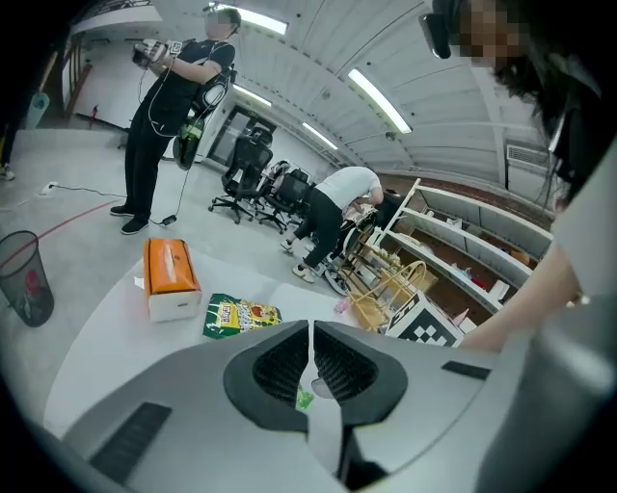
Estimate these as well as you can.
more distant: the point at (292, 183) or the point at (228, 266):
the point at (292, 183)
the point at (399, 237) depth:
6 ft
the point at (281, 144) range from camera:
14 ft
